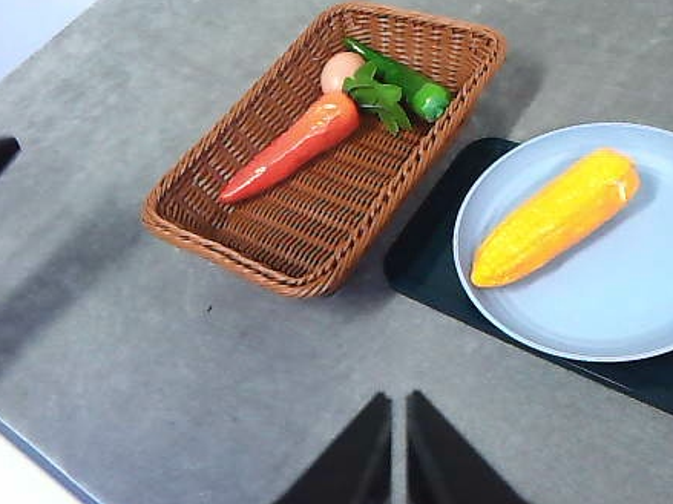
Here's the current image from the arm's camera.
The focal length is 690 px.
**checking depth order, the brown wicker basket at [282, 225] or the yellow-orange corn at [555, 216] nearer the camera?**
yellow-orange corn

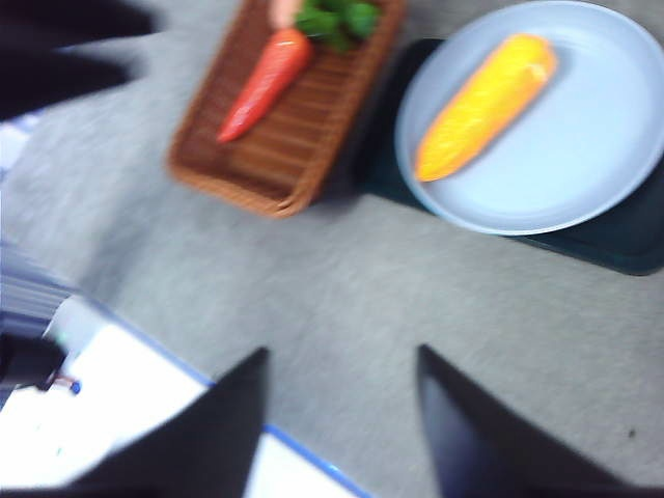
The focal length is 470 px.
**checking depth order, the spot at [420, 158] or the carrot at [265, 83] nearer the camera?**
spot at [420, 158]

